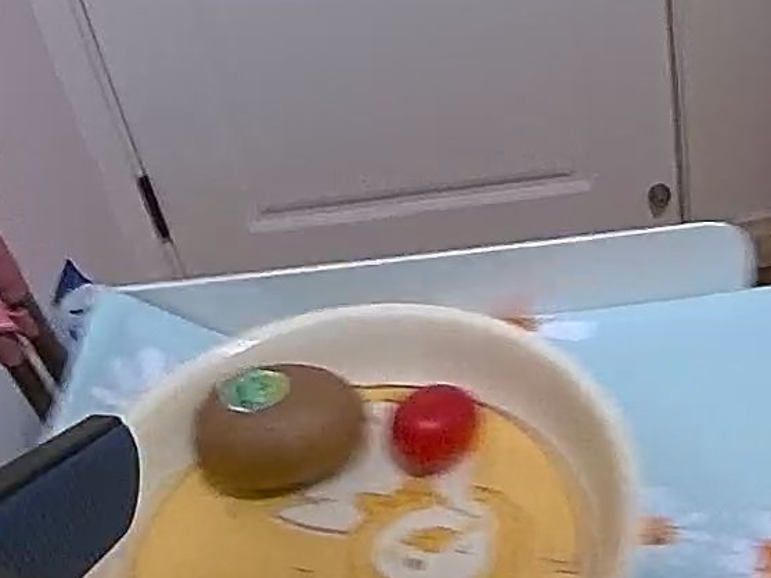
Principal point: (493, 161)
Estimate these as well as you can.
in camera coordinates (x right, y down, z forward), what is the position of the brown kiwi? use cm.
(-6.7, 8.5, 35.2)

